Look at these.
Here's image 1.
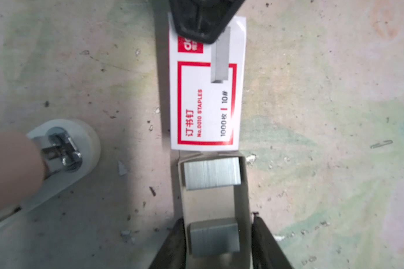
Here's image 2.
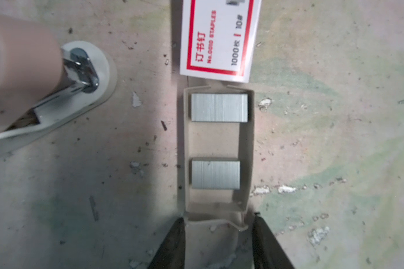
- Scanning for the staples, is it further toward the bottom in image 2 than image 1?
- no
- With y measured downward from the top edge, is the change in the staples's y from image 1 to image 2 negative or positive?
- negative
